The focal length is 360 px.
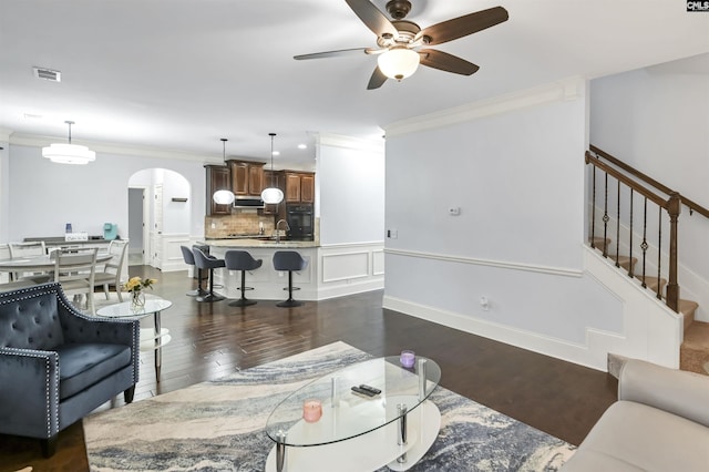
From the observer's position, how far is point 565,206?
11.6 feet

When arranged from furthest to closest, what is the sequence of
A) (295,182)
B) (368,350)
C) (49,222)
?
(295,182)
(49,222)
(368,350)

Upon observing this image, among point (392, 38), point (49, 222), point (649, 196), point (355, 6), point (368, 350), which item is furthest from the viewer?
point (49, 222)

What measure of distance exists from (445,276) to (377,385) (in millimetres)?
2607

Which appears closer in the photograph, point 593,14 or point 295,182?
point 593,14

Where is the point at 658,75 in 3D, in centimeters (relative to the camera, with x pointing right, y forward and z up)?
(320, 375, 168)

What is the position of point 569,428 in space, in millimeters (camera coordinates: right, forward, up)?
(1449, 2402, -1292)

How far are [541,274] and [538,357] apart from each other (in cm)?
85

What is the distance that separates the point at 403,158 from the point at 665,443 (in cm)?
418

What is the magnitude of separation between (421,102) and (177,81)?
263 cm

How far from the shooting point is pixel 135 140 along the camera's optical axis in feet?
21.1

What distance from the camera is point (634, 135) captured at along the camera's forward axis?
3930 mm

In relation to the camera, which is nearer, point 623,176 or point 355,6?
point 355,6

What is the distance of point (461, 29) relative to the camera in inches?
78.7

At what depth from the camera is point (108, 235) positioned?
6836 millimetres

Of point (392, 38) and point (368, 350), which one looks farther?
point (368, 350)

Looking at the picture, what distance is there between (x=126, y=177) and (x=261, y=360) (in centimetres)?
554

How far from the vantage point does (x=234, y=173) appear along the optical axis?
26.4ft

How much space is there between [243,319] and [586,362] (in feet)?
13.2

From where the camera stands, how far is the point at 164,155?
24.4ft

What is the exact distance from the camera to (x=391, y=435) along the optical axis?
6.79 feet

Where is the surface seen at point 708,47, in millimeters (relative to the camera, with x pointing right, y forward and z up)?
(2695, 2721, 1438)

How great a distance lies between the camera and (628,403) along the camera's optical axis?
6.01ft
